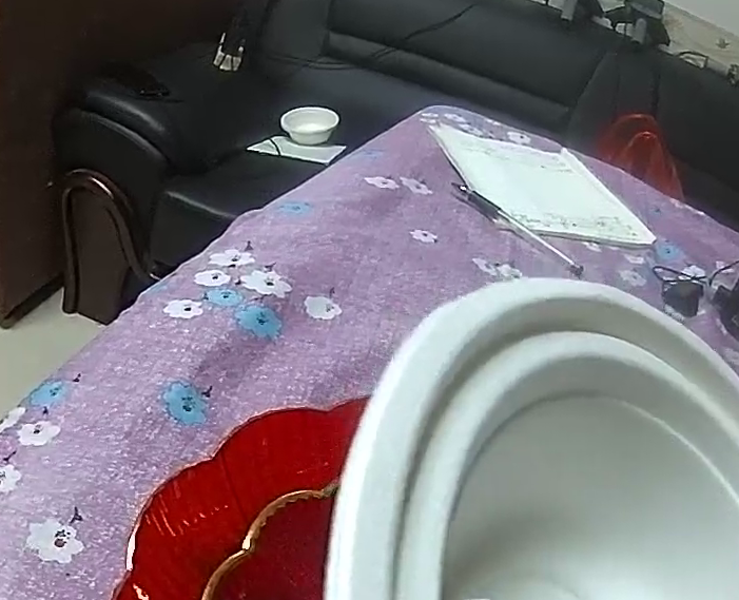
Seen from the camera, of the spot at pixel column 698, row 30 and the spot at pixel column 33, row 134 the further one is the spot at pixel column 698, row 30.
The image puts the spot at pixel column 0, row 141 at a depth of 1.100 m.
The image puts the spot at pixel column 527, row 142 at a depth of 0.708 m.
The spot at pixel column 217, row 375 lies at roughly 0.296 m from the camera.
Checking the spot at pixel column 80, row 178 against the spot at pixel column 400, row 418, the farther from the camera turns out to be the spot at pixel column 80, row 178.
